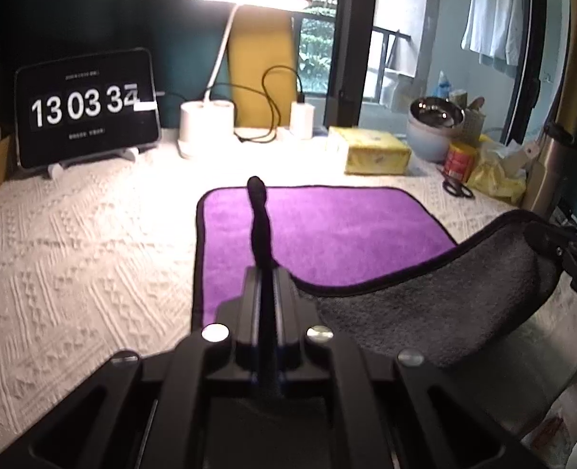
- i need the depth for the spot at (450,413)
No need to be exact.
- The camera sees the spot at (450,413) at a depth of 5 centimeters.
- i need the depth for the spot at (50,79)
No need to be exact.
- The camera sees the spot at (50,79) at a depth of 30 centimeters.
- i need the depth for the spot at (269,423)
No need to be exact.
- The camera sees the spot at (269,423) at a depth of 15 centimeters.
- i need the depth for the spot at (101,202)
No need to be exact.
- The camera sees the spot at (101,202) at a depth of 30 centimeters.
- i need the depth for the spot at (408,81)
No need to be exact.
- The camera sees the spot at (408,81) at a depth of 200 centimeters.
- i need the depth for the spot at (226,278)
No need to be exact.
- The camera sees the spot at (226,278) at a depth of 25 centimeters.
